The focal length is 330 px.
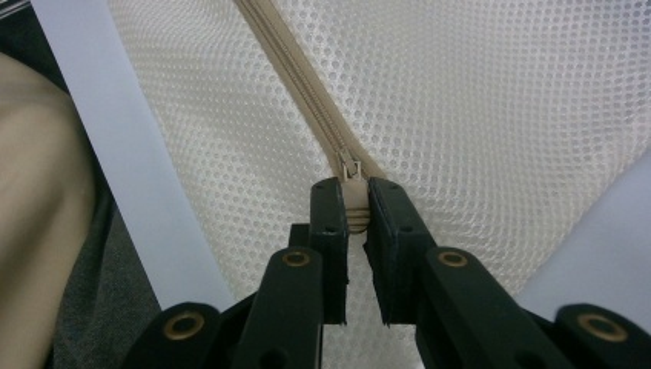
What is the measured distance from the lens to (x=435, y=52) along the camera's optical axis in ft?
0.49

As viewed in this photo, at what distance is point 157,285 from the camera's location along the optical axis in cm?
13.3

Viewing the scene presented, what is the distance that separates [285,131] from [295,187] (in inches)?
0.73

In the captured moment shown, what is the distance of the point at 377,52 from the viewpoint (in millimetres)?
136

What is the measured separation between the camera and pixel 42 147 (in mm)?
206

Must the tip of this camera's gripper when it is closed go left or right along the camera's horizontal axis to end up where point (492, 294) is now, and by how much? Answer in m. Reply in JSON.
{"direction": "right", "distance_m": 0.021}

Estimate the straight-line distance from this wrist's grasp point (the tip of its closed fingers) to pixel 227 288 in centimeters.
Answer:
5.2

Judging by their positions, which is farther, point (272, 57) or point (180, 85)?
point (180, 85)

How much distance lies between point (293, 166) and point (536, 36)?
13.2cm

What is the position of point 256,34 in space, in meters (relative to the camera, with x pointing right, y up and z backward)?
(-0.025, 0.055, -0.123)

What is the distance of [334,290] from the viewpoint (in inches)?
2.97

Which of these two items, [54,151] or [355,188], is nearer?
[355,188]

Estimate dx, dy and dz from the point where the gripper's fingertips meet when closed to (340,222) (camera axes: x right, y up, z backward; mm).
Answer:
(-5, -2, 34)

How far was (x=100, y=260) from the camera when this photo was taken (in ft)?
0.64

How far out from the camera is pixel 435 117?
134mm

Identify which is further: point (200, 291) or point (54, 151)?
point (54, 151)

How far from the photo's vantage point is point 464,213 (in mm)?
108

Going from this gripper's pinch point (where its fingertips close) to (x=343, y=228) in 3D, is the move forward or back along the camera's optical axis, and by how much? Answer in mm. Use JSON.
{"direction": "back", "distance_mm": 36}

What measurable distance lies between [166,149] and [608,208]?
7.37 inches

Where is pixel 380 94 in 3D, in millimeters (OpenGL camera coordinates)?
(21, 34, -127)

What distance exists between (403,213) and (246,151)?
6.3 centimetres

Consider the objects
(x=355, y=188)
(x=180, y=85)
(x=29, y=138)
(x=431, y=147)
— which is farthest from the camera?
(x=29, y=138)

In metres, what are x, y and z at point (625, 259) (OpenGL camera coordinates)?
(0.116, -0.029, -0.127)

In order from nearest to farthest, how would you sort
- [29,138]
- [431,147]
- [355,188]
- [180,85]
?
[355,188] < [431,147] < [180,85] < [29,138]

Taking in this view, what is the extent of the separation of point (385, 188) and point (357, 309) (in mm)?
36

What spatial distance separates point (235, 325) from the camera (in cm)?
6.1
